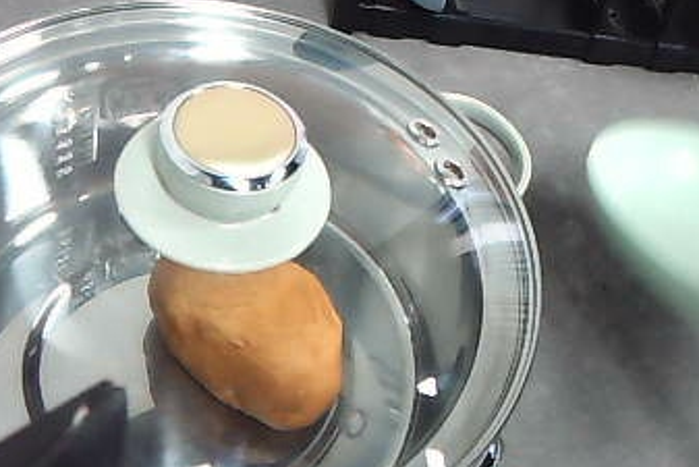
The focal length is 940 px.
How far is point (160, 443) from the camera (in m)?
0.400
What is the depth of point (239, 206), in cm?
29.7
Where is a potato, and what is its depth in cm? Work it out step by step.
Pixel: (254, 335)
Edges: (166, 343), (340, 346)
Apparent size = sqrt((340 - 166)^2 + (346 - 343)^2) = 174 px
Physical size: about 7.2 cm
Distance = focal length * physical size / apparent size = 940 * 7.2 / 174 = 38.9 cm
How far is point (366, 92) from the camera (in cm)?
42.1
